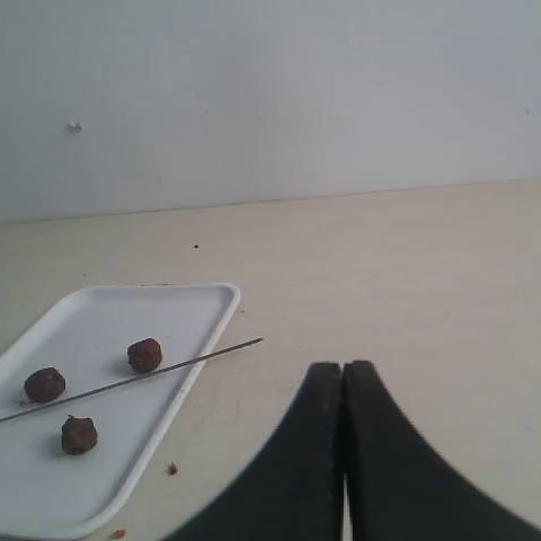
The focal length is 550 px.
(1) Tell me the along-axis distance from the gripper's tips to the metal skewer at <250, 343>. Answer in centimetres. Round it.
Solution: 31 centimetres
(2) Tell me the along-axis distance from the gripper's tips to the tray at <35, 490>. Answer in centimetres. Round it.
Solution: 18 centimetres
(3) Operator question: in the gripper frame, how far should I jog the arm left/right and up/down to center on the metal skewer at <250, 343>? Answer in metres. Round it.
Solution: left: 0.07 metres, down: 0.16 metres
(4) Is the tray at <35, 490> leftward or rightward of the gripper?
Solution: left
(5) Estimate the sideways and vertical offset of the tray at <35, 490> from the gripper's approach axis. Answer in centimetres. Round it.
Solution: left: 19 centimetres, down: 20 centimetres
